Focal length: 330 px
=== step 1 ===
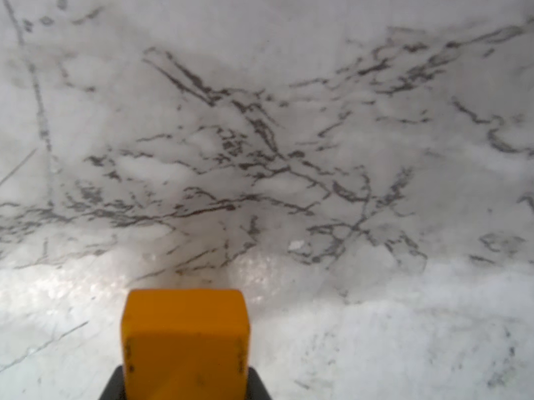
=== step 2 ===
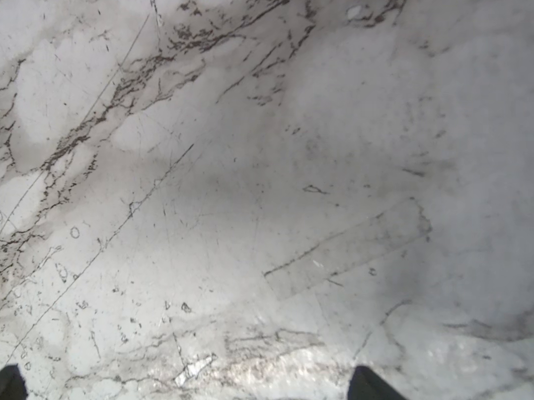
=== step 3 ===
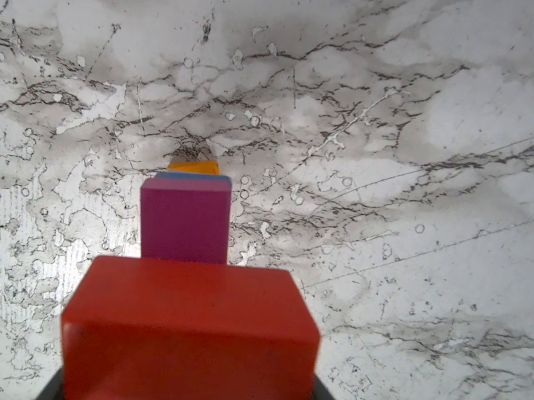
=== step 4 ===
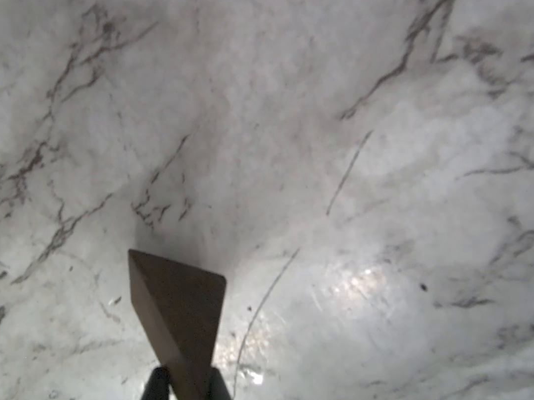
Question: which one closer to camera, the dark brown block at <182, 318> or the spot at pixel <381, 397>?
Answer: The dark brown block at <182, 318>

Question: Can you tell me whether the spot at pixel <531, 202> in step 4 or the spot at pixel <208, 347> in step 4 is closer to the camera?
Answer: The spot at pixel <208, 347> in step 4

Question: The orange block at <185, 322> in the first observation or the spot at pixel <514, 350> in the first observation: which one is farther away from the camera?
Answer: The spot at pixel <514, 350> in the first observation

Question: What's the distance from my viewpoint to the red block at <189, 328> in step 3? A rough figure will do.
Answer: ~72 millimetres

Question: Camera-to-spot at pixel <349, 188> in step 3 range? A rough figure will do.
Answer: ~213 millimetres

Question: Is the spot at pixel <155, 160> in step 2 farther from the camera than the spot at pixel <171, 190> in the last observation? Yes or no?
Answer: Yes

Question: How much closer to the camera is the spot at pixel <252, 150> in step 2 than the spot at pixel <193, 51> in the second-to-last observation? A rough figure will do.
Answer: 44 millimetres

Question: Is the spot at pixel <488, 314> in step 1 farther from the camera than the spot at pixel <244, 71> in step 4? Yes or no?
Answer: Yes

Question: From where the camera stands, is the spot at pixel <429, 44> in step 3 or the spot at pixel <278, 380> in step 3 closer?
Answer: The spot at pixel <278, 380> in step 3

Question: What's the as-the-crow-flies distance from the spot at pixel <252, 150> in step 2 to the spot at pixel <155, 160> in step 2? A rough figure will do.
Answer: ~43 millimetres

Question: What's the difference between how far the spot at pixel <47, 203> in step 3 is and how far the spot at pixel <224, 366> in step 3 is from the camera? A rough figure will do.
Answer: ~105 millimetres

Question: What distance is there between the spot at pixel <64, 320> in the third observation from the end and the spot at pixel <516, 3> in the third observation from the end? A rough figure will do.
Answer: ~211 millimetres

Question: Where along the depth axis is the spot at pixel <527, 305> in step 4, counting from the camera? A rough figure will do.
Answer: ~122 millimetres

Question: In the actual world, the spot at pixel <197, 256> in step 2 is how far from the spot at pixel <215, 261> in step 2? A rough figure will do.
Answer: ~8 millimetres

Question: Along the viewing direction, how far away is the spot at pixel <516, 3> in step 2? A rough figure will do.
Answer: ~115 millimetres

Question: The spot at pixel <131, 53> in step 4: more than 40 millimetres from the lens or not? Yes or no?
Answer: Yes

